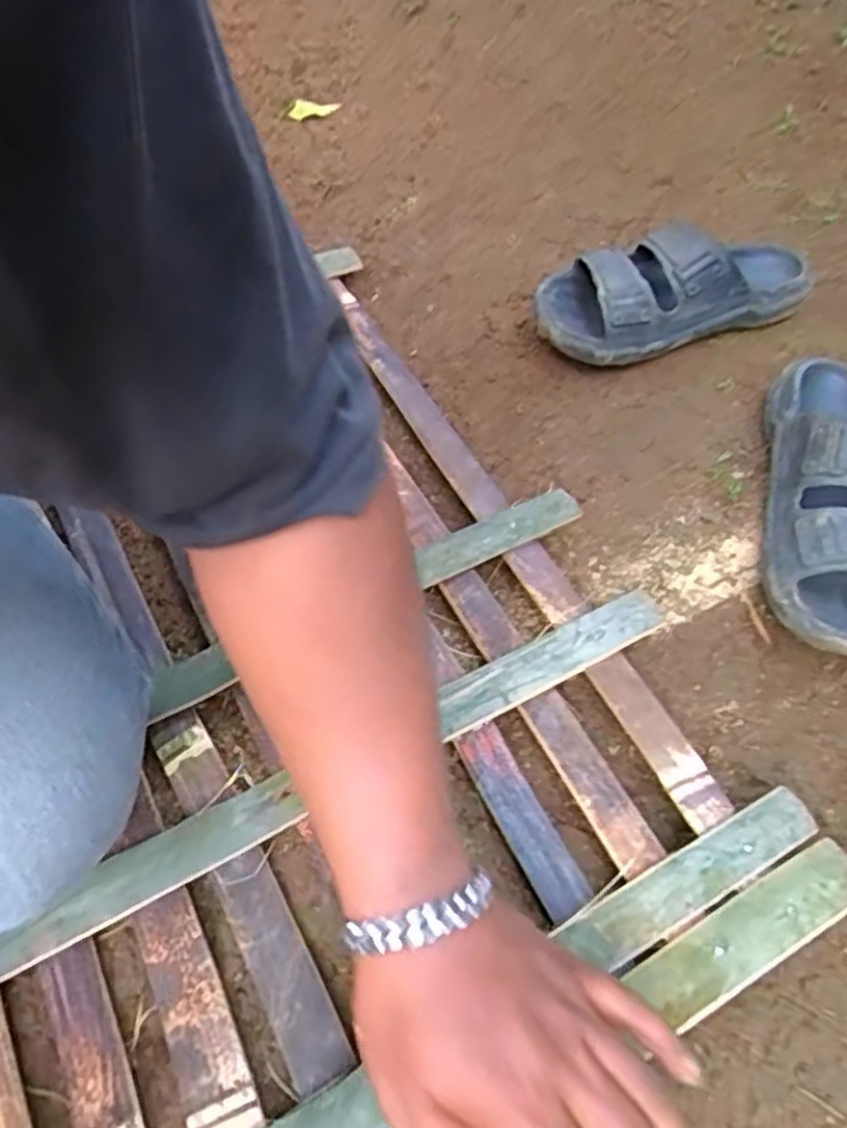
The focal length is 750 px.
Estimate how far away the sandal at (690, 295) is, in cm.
67.5
